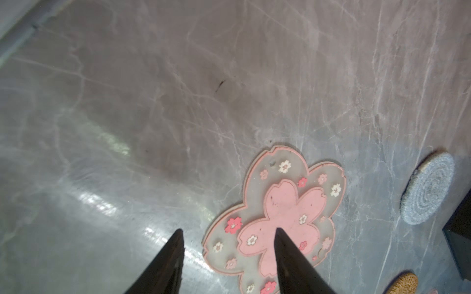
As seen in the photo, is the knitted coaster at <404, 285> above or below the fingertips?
Below.
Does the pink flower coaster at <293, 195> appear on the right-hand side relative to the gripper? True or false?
True.
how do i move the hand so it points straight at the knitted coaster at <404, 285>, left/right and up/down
Right by 307 mm and down by 246 mm.
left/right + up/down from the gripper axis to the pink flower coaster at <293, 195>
Right by 62 mm and down by 23 mm.
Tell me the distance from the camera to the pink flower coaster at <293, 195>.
156 mm.
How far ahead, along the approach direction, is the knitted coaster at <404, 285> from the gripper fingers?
89 mm.
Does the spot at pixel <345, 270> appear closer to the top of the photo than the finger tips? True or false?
False.
